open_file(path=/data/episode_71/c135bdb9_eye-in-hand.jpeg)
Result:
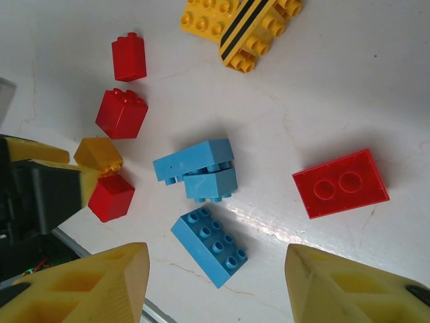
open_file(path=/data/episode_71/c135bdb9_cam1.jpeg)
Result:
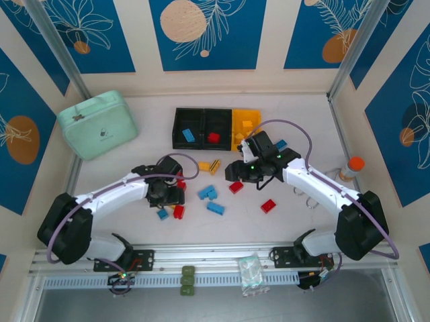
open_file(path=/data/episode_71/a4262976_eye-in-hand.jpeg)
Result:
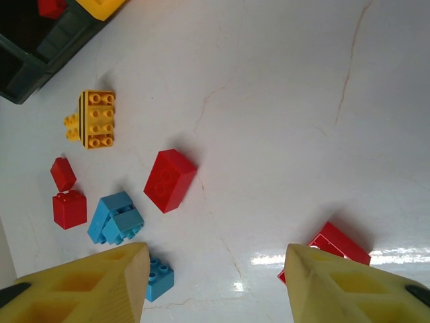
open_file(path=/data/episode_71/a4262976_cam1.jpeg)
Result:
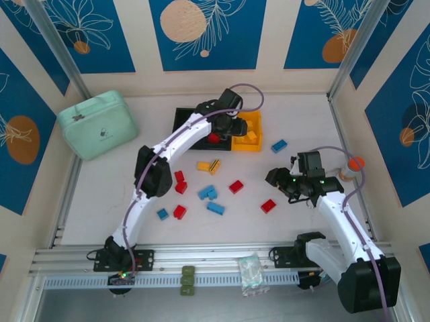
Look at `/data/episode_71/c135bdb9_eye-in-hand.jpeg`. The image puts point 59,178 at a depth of 216 millimetres.
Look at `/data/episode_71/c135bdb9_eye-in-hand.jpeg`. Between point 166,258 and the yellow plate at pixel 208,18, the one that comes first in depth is the yellow plate at pixel 208,18.
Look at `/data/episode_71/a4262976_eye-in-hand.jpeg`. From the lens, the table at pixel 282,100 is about 180 millimetres away.
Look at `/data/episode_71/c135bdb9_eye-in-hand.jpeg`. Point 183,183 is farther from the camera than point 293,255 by 174 millimetres.
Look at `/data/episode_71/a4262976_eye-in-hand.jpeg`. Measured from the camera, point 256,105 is 192 millimetres away.
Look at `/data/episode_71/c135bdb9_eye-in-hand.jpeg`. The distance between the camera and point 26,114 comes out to 419 millimetres.
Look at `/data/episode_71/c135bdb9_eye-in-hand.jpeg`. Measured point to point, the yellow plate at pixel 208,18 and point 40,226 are 215 millimetres apart.
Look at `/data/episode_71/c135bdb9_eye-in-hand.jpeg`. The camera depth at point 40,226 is 216 millimetres.
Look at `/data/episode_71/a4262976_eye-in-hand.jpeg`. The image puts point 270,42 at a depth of 178 millimetres.
